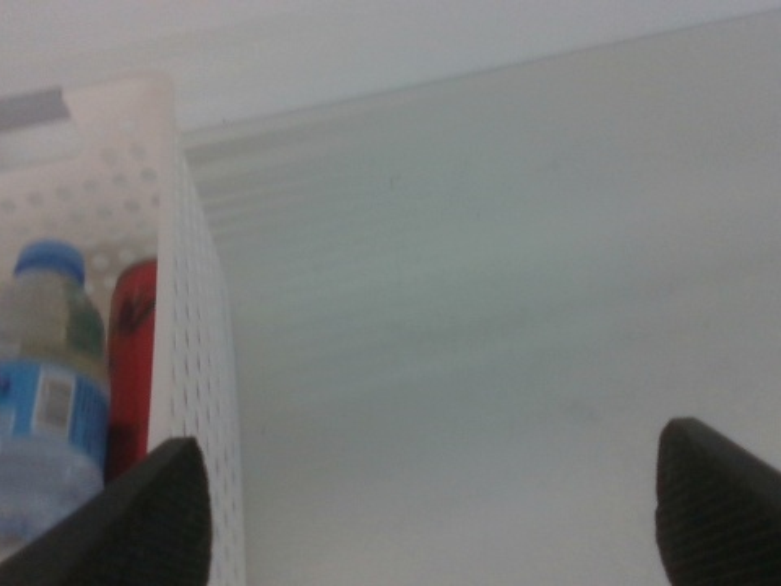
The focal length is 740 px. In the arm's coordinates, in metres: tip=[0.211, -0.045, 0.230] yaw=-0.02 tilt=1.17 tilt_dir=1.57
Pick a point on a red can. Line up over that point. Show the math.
Red can: at (135, 358)
Going straight down, the gripper lands: below the picture
Error right in the picture ≈ -0.148 m
Error up in the picture ≈ 0.170 m
Picture right, in the arm's axes = (cos(yaw), sin(yaw)) = (cos(-0.02), sin(-0.02)) = (1.000, -0.020)
Picture up, in the arm's axes = (-sin(yaw), cos(yaw)) = (0.020, 1.000)
Move = error right * picture right + error up * picture up = -0.148 * (1.000, -0.020) + 0.170 * (0.020, 1.000) = (-0.145, 0.173) m
New position = tip + move = (0.211, -0.045) + (-0.145, 0.173) = (0.066, 0.128) m
Distance to move = sqrt((-0.145)^2 + 0.173^2) = 0.226 m
Lined up before the move (within 0.02 m)? 0.226 >= 0.02, so no
